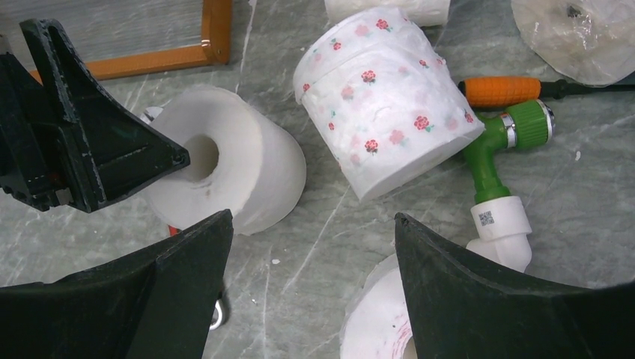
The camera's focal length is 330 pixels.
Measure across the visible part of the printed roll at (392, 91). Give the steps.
Actual size ≈ 10.6 cm
Endpoints: (322, 136), (443, 59)
Apparent size = √((443 − 322)² + (136 − 59)²) = 143 px
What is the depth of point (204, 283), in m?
0.12
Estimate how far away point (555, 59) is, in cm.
27.9
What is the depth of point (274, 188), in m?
0.26
